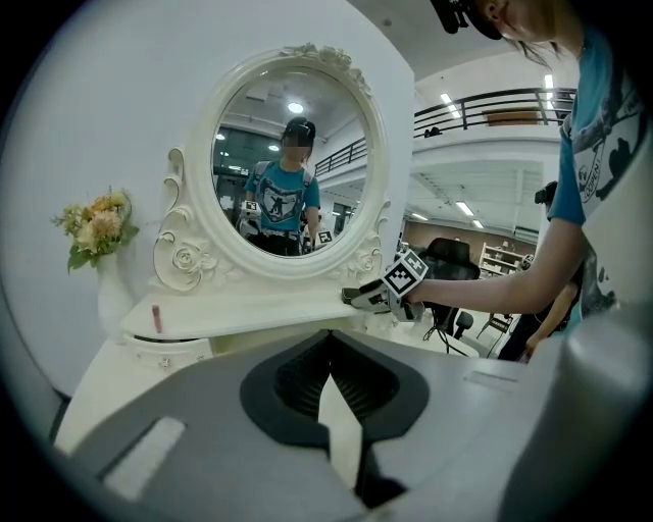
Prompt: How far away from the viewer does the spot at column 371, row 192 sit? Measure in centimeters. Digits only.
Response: 47.3

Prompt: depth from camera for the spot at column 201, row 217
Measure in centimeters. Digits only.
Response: 25.4

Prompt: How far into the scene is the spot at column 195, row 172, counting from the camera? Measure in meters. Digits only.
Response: 0.222

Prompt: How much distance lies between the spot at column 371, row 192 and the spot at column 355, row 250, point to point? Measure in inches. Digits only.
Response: 7.9

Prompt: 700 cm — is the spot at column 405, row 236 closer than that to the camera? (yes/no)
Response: yes

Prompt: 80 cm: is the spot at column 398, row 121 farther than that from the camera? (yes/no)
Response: no

